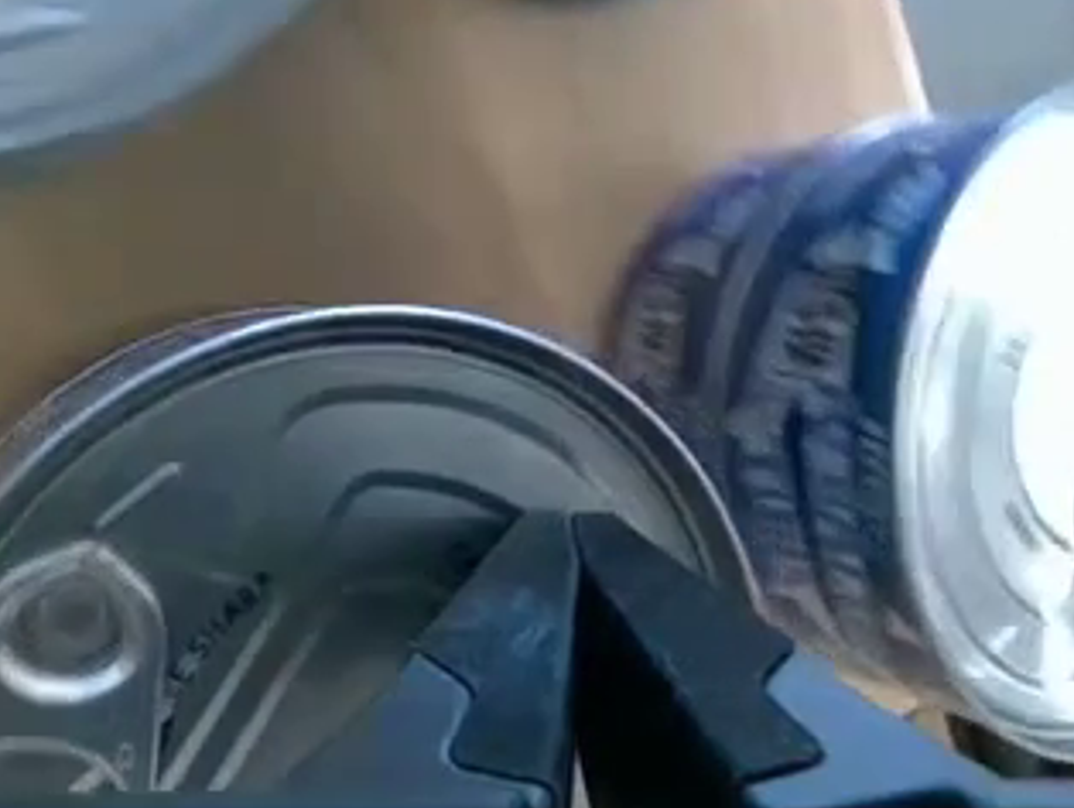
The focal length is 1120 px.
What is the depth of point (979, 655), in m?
0.13
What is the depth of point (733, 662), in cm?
7.3
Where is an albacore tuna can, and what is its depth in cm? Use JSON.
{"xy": [973, 344], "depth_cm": 12.2}
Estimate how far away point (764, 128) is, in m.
0.20
